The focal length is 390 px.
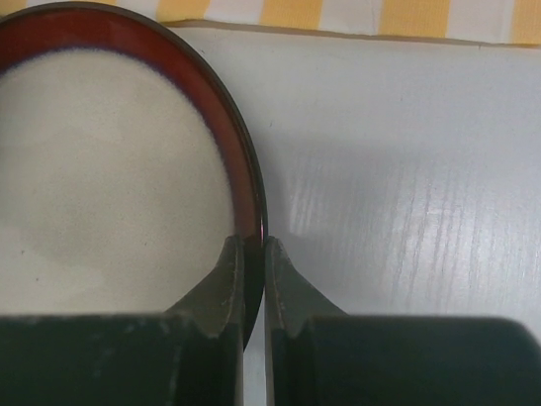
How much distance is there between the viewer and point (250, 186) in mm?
153

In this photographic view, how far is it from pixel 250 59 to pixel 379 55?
0.180 ft

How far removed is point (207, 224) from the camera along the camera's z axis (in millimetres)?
161

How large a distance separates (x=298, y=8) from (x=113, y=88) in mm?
89

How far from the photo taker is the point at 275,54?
16.9 centimetres

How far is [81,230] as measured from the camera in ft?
0.570

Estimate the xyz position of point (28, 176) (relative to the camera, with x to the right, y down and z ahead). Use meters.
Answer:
(-0.116, -0.013, 0.180)

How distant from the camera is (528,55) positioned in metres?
0.149

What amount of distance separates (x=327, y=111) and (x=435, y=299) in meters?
0.087

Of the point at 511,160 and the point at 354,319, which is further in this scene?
the point at 511,160

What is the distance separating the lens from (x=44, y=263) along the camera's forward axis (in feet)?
0.585

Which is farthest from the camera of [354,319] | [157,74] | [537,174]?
[157,74]

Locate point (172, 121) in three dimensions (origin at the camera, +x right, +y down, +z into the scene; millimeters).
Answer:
(-42, -35, 165)

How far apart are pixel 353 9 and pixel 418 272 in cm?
11.1

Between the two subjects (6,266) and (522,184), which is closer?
(522,184)

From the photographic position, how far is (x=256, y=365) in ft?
0.522

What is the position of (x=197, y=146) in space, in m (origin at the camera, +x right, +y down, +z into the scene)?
(-0.031, -0.024, 0.163)

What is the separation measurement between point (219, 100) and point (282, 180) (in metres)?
0.042

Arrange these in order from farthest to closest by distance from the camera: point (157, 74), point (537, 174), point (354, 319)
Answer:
point (157, 74) → point (537, 174) → point (354, 319)

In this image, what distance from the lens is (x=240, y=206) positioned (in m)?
0.156

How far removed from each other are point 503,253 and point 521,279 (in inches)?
0.44

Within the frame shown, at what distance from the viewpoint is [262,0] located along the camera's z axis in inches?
6.61
